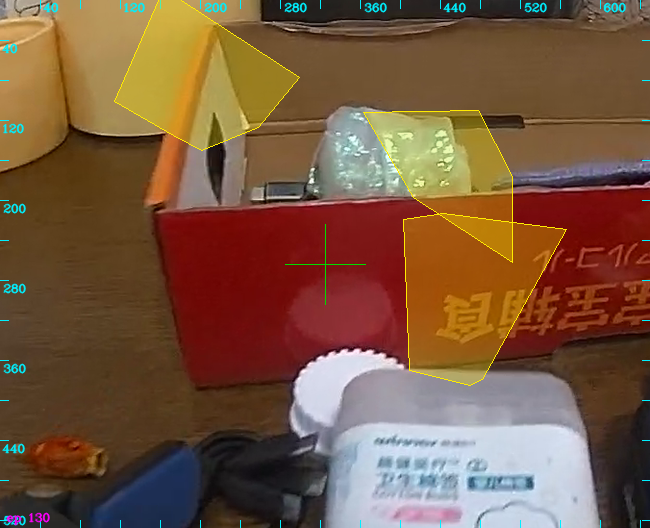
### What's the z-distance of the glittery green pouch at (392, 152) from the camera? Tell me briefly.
11.0 inches, roughly.

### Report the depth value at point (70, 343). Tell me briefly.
About 10.8 inches.

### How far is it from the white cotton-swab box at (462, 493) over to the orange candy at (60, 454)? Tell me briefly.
Around 5.0 inches, point to point.

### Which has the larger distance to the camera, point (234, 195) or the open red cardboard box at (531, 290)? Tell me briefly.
Point (234, 195) is the farther one.

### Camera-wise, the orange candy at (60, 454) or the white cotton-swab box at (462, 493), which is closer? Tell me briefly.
I'd say the white cotton-swab box.

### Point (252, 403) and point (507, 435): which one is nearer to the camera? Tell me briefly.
Point (507, 435) is closer.

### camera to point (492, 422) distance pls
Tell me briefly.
Depth: 6.6 inches.

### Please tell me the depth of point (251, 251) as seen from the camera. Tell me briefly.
8.5 inches.

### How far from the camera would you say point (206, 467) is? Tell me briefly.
Roughly 8.0 inches.

